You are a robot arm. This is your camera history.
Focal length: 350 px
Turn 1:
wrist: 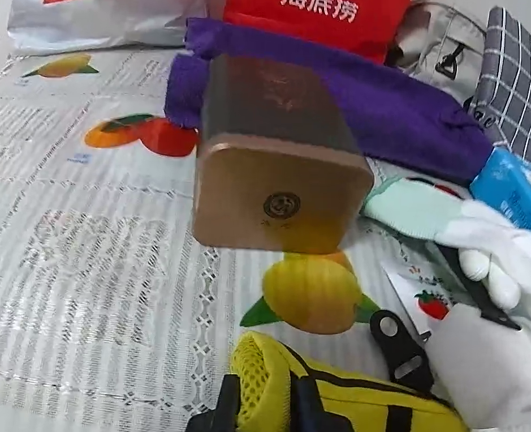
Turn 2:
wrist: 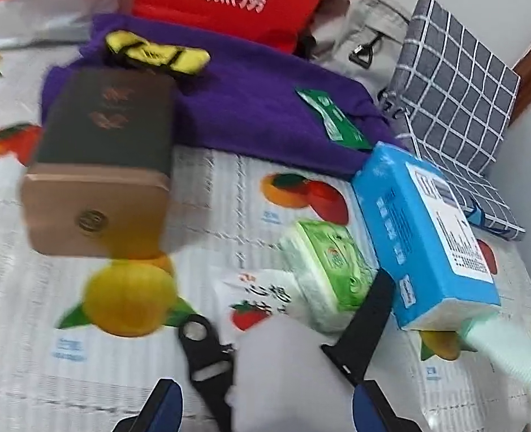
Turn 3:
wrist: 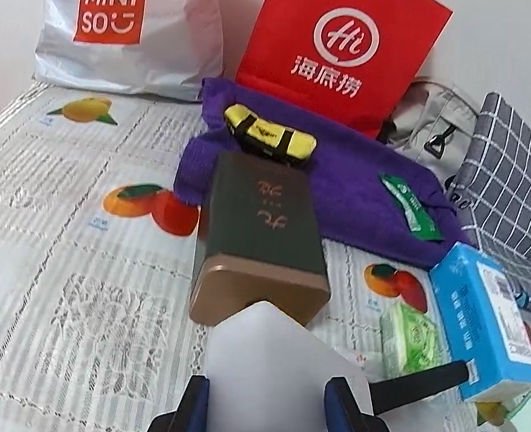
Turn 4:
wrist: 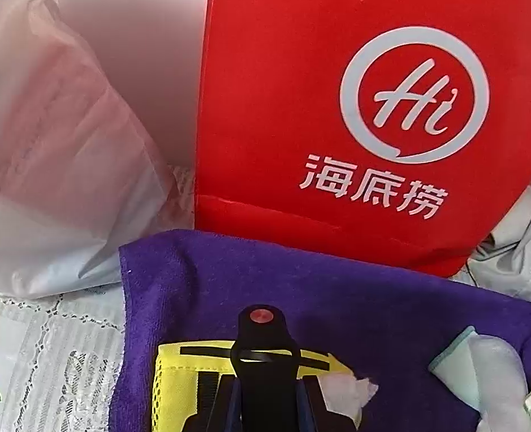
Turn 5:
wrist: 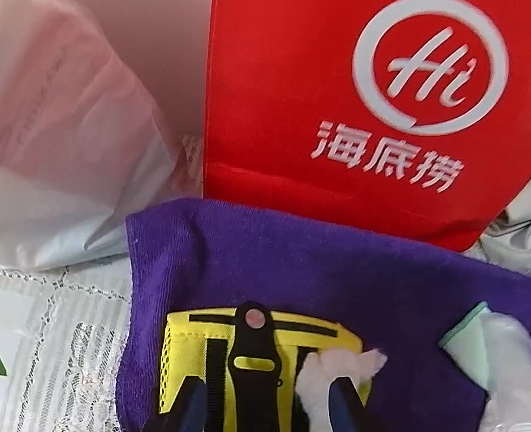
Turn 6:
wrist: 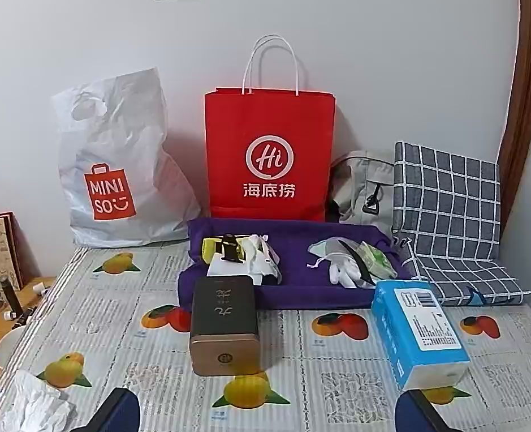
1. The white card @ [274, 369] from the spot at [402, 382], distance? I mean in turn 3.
0.148 m
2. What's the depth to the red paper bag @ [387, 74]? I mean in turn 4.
0.161 m
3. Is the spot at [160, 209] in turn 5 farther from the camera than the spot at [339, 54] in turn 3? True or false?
false
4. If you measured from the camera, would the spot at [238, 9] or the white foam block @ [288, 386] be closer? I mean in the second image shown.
the white foam block @ [288, 386]
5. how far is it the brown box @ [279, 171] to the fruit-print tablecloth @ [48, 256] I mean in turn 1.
0.121 m
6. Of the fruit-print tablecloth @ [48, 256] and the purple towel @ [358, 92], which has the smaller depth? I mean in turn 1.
the fruit-print tablecloth
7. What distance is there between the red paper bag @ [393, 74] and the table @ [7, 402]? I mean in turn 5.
0.290 m
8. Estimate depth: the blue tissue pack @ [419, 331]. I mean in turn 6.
0.385 m
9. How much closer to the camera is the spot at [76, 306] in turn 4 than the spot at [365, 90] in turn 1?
0.201 m
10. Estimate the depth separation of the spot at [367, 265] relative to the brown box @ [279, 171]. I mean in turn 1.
0.047 m
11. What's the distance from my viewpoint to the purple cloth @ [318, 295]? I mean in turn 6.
0.487 m
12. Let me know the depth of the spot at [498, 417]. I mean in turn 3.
0.254 m
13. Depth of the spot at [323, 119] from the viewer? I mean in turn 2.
0.399 m
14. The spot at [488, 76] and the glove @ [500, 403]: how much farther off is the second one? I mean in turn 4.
0.025 m
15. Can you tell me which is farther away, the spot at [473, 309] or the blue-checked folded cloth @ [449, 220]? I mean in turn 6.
the blue-checked folded cloth @ [449, 220]
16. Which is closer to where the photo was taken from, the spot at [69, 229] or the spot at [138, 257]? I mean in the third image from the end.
the spot at [69, 229]
